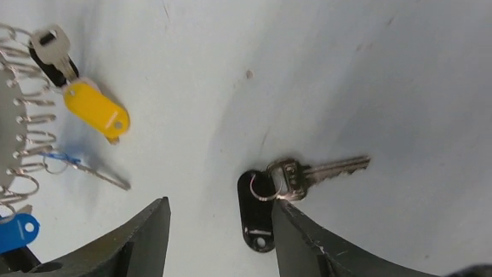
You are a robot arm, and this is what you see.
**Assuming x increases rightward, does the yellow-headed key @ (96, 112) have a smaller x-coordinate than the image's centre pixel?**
yes

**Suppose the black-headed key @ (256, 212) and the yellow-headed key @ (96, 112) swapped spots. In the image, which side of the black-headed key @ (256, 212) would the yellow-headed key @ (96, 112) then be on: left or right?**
right

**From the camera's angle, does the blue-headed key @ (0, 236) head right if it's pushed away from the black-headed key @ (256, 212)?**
no

